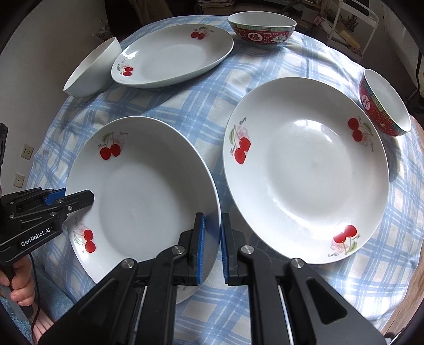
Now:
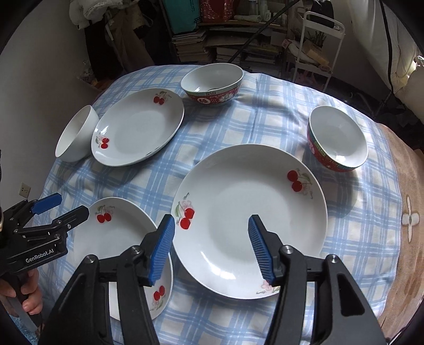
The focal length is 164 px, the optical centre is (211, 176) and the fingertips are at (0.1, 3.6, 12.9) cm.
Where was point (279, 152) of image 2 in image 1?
[342, 95]
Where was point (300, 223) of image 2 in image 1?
[362, 176]
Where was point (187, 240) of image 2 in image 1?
[241, 178]
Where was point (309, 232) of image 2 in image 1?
[371, 187]
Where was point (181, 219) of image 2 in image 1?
[236, 149]
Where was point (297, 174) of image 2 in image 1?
[358, 123]
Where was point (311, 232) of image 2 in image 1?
[373, 188]
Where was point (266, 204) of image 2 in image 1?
[329, 148]
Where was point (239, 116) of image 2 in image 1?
[292, 60]
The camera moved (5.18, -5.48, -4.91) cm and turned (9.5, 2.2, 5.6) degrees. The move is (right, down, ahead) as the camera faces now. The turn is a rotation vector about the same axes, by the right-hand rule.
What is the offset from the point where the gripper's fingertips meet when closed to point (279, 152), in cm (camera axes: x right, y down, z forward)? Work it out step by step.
In image 1: (342, 95)
Lens distortion: too large to triangulate
Depth by eye ≈ 19.8 cm
Right of the camera ≈ 8.8 cm
Down from the camera ≈ -3.1 cm
From the fingertips = (right, down, depth) − fingertips = (8.8, -3.1, 19.8) − (0.1, 3.6, 12.9) = (8.7, -6.7, 6.9) cm
Would closing now pinch that exact spot? no
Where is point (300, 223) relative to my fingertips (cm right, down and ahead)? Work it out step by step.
In image 1: (362, 176)
Lens distortion: too large to triangulate
Depth by eye ≈ 18.3 cm
Right of the camera ≈ 11.5 cm
Down from the camera ≈ 6.2 cm
From the fingertips = (right, down, depth) − fingertips = (11.5, 6.2, 18.3) − (0.1, 3.6, 12.9) = (11.4, 2.6, 5.4) cm
Would closing now pinch that exact spot? no
